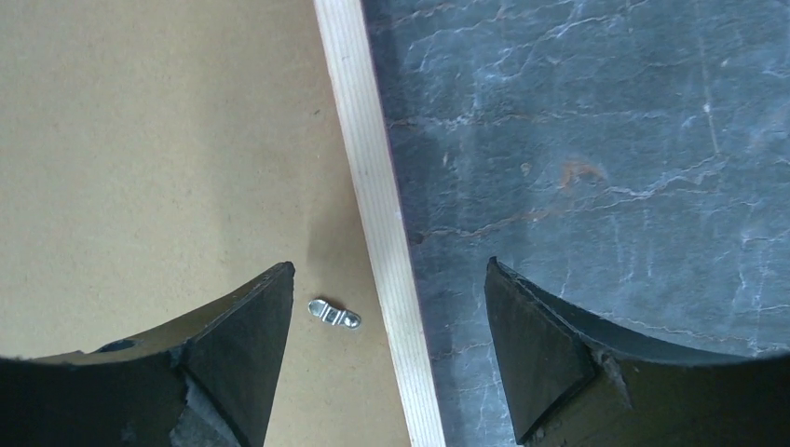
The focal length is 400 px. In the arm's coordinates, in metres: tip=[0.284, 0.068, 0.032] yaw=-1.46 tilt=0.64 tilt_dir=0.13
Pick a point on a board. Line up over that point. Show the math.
Board: at (158, 140)
Spot straight below the gripper: (389, 253)
Gap right in the picture ≈ -0.092 m
Gap up in the picture ≈ 0.047 m
Picture right, in the arm's axes = (cos(yaw), sin(yaw)) = (cos(-1.46), sin(-1.46)) = (0.111, -0.994)
Picture up, in the arm's axes = (-sin(yaw), cos(yaw)) = (0.994, 0.111)
Move = gap right * picture right + gap up * picture up = -0.092 * (0.111, -0.994) + 0.047 * (0.994, 0.111) = (0.037, 0.097) m
New position = tip + move = (0.284, 0.068) + (0.037, 0.097) = (0.321, 0.165) m
Length of the move = sqrt(0.037^2 + 0.097^2) = 0.104 m
Lined up before moving (within 0.02 m)? 0.104 >= 0.02, so no
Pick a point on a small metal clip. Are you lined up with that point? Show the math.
Small metal clip: at (334, 314)
Spot straight below the gripper: (389, 253)
Gap right in the picture ≈ -0.026 m
Gap up in the picture ≈ -0.030 m
Picture right, in the arm's axes = (cos(yaw), sin(yaw)) = (cos(-1.46), sin(-1.46)) = (0.111, -0.994)
Picture up, in the arm's axes = (-sin(yaw), cos(yaw)) = (0.994, 0.111)
Move = gap right * picture right + gap up * picture up = -0.026 * (0.111, -0.994) + (-0.030) * (0.994, 0.111) = (-0.033, 0.023) m
New position = tip + move = (0.284, 0.068) + (-0.033, 0.023) = (0.251, 0.091) m
Length of the move = sqrt((-0.033)^2 + 0.023^2) = 0.040 m
Lined up (within 0.02 m)? 0.040 >= 0.02, so no
